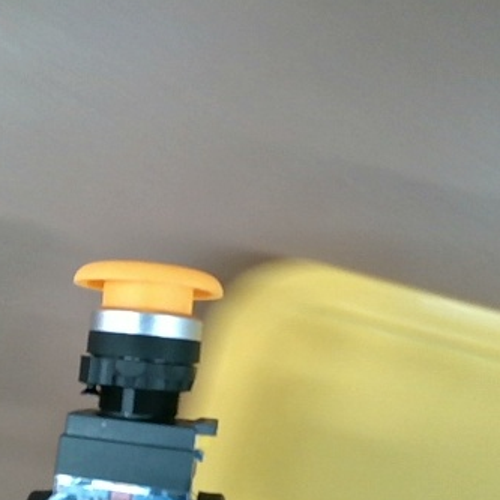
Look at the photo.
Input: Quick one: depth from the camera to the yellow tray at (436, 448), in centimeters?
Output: About 26.5 cm.
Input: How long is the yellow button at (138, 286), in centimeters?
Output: About 3.8 cm.
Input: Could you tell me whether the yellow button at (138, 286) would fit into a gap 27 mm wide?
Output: Yes.
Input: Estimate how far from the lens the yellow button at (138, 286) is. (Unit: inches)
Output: About 5.5 in.
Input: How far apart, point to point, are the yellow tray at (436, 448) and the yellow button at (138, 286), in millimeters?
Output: About 192 mm.
